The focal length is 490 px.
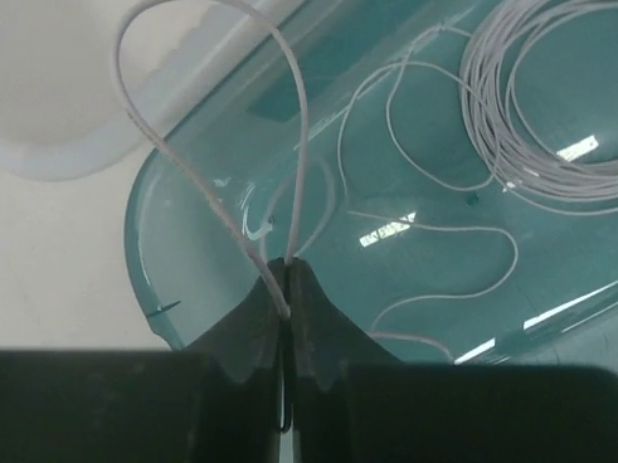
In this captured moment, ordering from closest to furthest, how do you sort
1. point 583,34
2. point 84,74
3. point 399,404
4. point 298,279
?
point 399,404 < point 298,279 < point 583,34 < point 84,74

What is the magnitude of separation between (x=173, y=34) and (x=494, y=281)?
284mm

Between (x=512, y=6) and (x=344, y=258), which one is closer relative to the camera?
(x=512, y=6)

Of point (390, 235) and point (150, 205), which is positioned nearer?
point (150, 205)

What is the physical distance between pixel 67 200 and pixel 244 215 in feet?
0.606

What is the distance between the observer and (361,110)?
31.6 cm

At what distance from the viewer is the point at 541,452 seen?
0.031 m

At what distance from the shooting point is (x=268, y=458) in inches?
2.51

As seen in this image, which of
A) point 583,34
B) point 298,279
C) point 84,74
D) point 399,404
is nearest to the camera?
point 399,404

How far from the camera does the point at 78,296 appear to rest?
437mm

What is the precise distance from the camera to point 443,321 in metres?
0.322

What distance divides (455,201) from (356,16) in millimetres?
126

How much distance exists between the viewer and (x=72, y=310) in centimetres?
44.1

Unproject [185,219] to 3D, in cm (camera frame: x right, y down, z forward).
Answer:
(-8.0, -0.9, 31.5)

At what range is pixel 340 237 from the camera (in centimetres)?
33.7

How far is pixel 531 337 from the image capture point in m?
0.305

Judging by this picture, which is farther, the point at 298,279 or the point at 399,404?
the point at 298,279

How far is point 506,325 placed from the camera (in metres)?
0.308

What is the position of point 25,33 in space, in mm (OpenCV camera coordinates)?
(-178, -125, 294)

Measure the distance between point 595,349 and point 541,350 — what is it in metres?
0.029

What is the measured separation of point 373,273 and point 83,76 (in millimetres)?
229

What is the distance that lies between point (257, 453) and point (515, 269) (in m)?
0.277

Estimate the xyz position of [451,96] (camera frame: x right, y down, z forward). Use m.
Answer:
(0.087, -0.084, 0.301)
